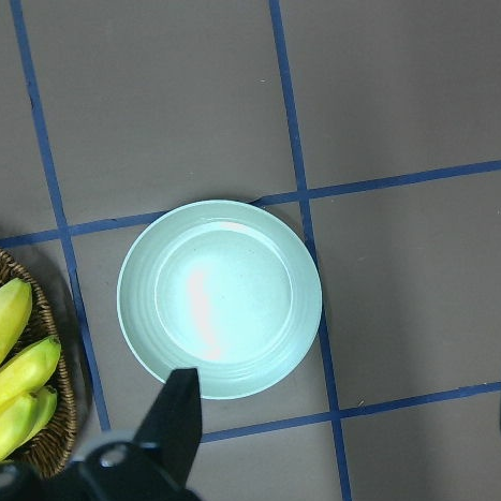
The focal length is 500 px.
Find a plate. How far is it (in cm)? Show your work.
Pixel: (221, 294)
Opposite edges: (123, 261), (314, 335)
Span in pixels = √((314 - 123)² + (335 - 261)²) = 205 px
Physical span ≈ 19.7 cm
Distance = focal length · physical span / span in pixels = 500 · 19.7 / 205 = 48.0 cm
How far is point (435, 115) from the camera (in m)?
0.50
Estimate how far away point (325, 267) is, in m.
0.51
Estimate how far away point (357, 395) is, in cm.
53.4
